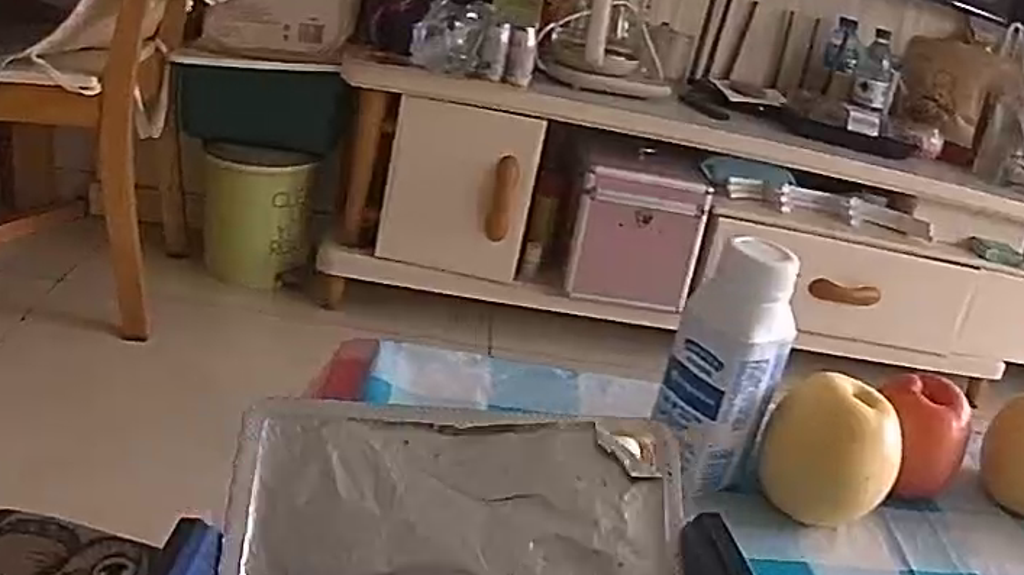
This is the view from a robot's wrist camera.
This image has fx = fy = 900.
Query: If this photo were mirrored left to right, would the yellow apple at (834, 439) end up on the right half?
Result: No.
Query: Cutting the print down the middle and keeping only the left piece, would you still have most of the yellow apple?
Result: No.
